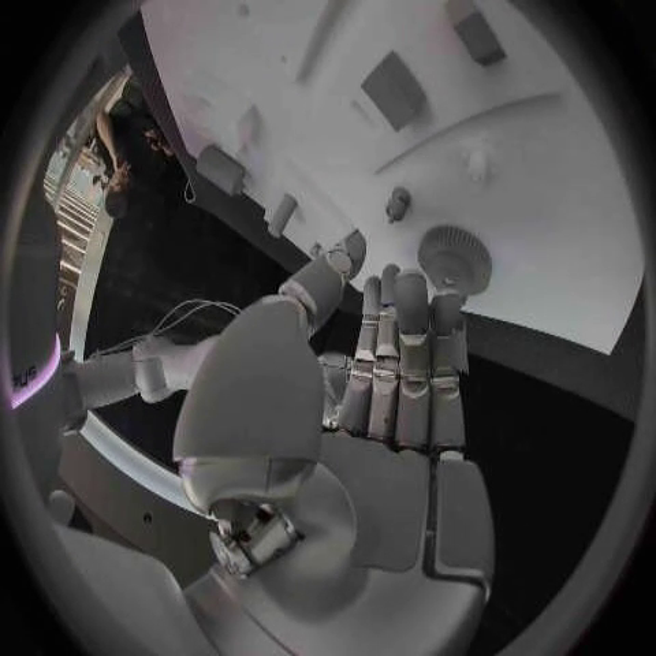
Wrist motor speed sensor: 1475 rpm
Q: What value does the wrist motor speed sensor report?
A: 1475 rpm.
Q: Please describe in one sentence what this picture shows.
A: A wrist camera's circular, wide-angle view shows a grey robotic hand reaching towards a white table with several grey objects on it, while part of a person is visible in the background at the left.
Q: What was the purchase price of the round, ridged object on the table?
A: The price cannot be determined from the photo.
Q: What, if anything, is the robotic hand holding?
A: Nothing appears to be held.
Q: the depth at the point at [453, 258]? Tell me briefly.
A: Looks like 11.2 cm.
